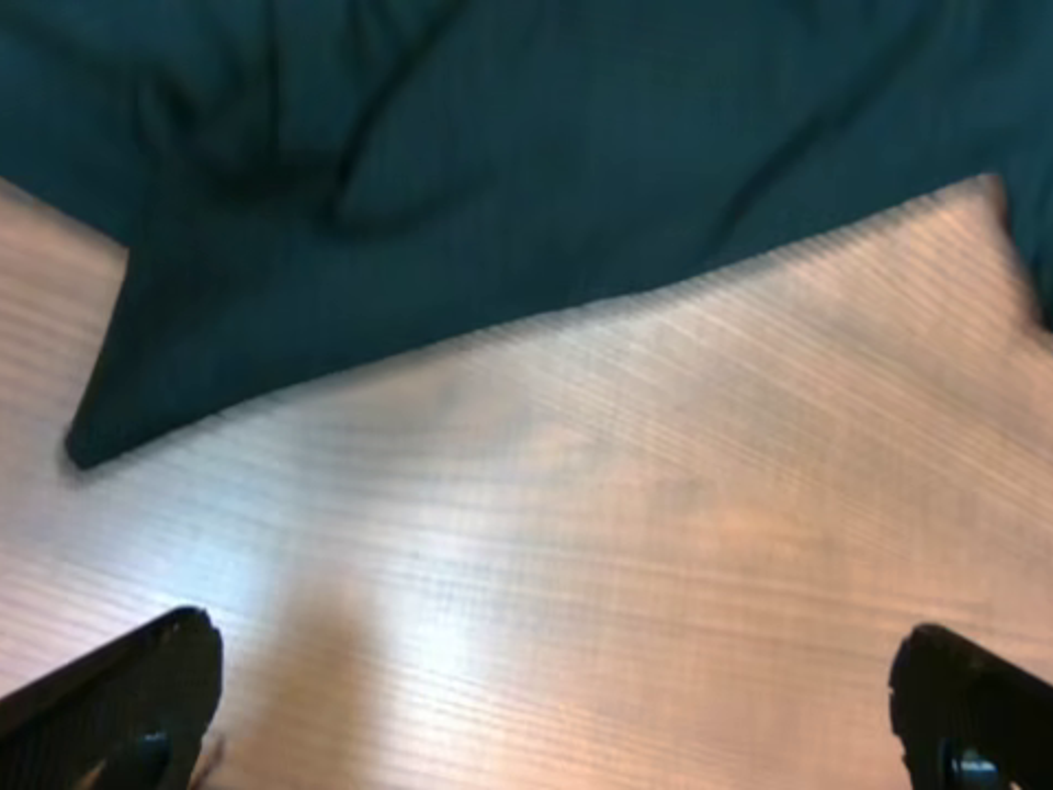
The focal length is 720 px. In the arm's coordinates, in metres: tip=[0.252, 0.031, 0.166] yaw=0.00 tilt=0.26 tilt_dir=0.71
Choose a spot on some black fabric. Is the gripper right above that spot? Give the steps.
Black fabric: pixel (387, 174)
Spot straight below the gripper: (464, 356)
Error right in the picture ≈ -0.023 m
Error up in the picture ≈ 0.064 m
Picture right, in the arm's axes = (cos(yaw), sin(yaw)) = (cos(0.00), sin(0.00)) = (1.000, 0.000)
Picture up, in the arm's axes = (-sin(yaw), cos(yaw)) = (0.000, 1.000)
Move = error right * picture right + error up * picture up = -0.023 * (1.000, 0.000) + 0.064 * (0.000, 1.000) = (-0.023, 0.064) m
Goal = tip + move = (0.252, 0.031) + (-0.023, 0.064) = (0.229, 0.095) m
Distance to move = sqrt((-0.023)^2 + 0.064^2) = 0.068 m
Lined up (within 0.02 m)? 0.068 >= 0.02, so no
